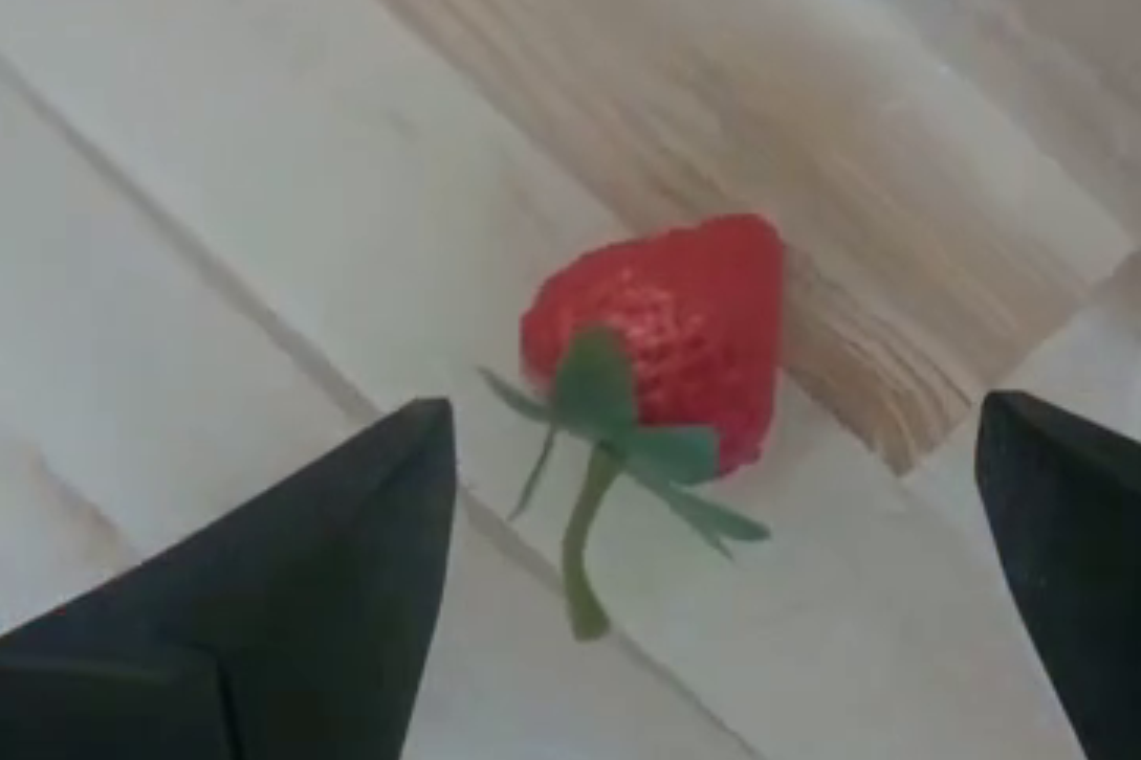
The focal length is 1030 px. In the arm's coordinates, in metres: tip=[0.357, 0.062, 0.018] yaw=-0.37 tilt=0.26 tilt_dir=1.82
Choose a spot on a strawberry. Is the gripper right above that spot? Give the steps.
Strawberry: pixel (658, 343)
Where the gripper would land: (726, 412)
Error right in the picture ≈ -0.007 m
Error up in the picture ≈ 0.009 m
Picture right, in the arm's axes = (cos(yaw), sin(yaw)) = (cos(-0.37), sin(-0.37)) = (0.932, -0.362)
Picture up, in the arm's axes = (-sin(yaw), cos(yaw)) = (0.362, 0.932)
Move = error right × picture right + error up × picture up = -0.007 × (0.932, -0.362) + 0.009 × (0.362, 0.932) = (-0.003, 0.011) m
Goal = tip + move = (0.357, 0.062) + (-0.003, 0.011) = (0.354, 0.073) m
Distance to move = √((-0.003)² + 0.011²) = 0.011 m
Lined up (within 0.02 m)? 0.011 < 0.02, so yes
